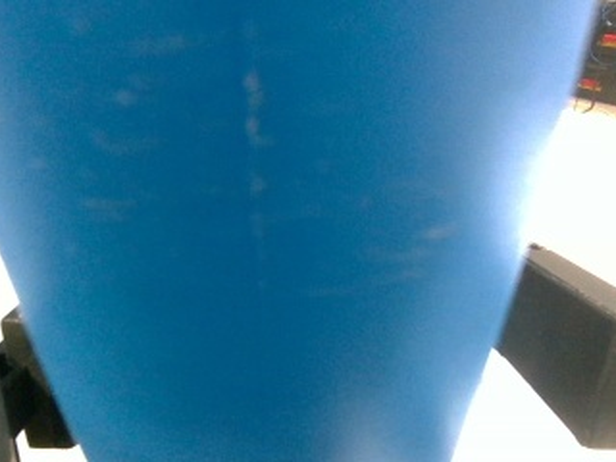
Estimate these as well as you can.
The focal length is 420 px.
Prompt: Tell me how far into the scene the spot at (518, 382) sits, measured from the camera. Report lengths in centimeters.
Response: 14.7 centimeters.

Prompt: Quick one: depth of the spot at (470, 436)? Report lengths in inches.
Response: 5.3 inches.

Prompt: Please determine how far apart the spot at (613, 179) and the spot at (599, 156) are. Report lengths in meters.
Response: 0.033 meters.

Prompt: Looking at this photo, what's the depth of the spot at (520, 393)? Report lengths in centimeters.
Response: 14.7 centimeters.

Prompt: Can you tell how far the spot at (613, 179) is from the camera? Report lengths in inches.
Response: 10.6 inches.

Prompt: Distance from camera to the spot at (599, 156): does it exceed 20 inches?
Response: No.

